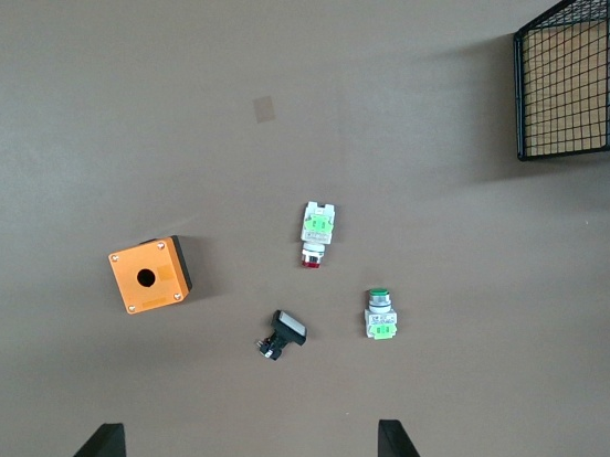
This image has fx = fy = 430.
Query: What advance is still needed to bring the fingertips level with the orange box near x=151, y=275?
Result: 35.4 cm or so.
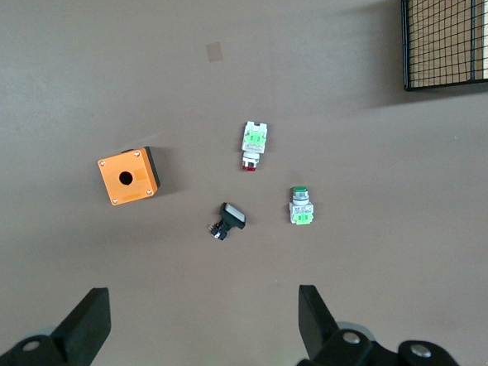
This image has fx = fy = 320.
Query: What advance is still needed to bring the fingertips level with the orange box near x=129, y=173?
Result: 35.3 cm or so.
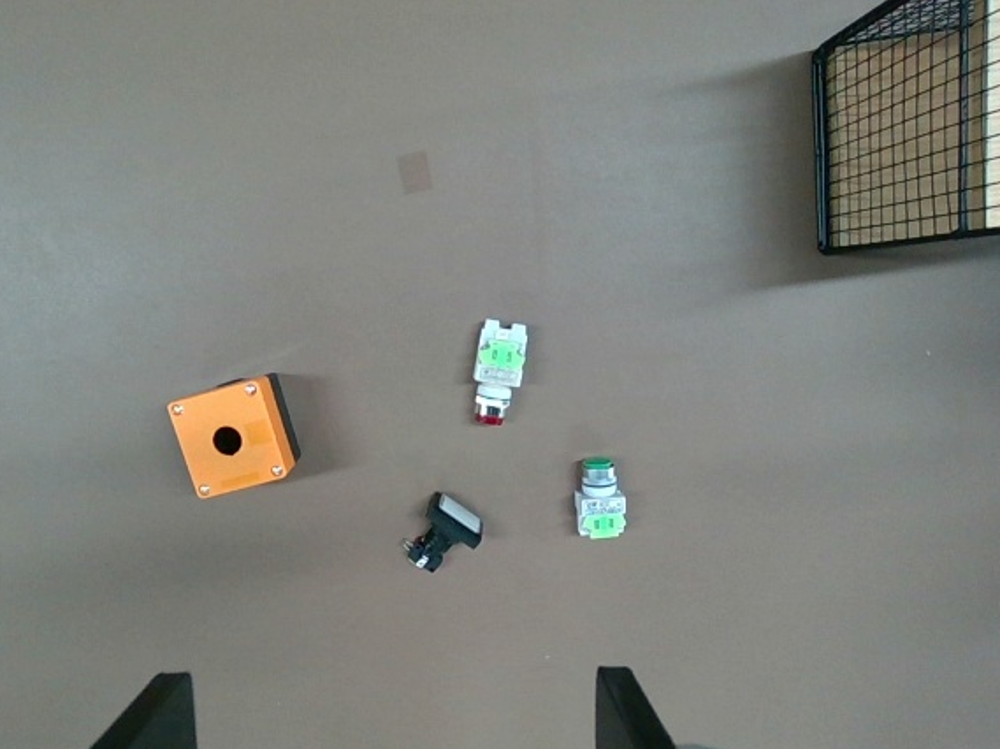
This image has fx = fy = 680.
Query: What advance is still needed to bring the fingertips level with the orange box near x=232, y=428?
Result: 35.3 cm or so.
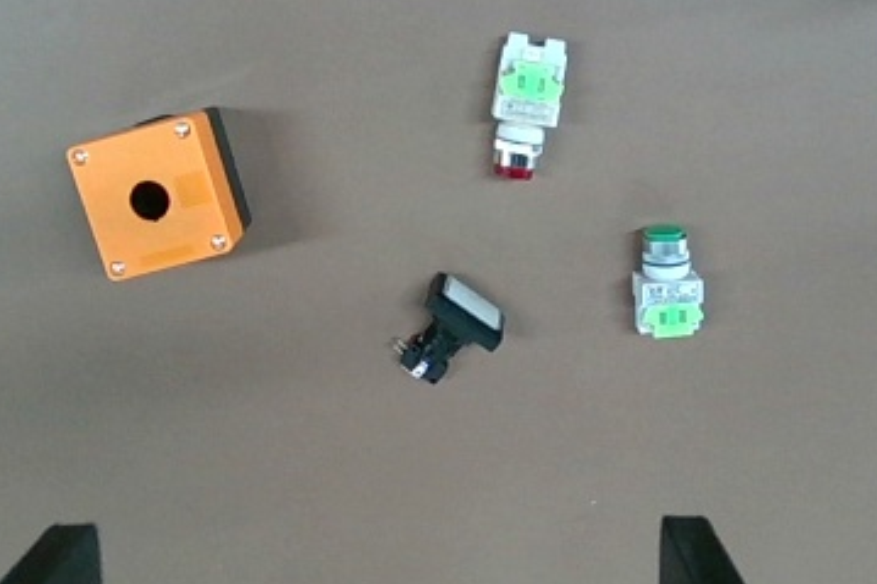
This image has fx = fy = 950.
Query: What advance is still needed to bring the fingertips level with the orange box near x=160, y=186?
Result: 35.4 cm or so.
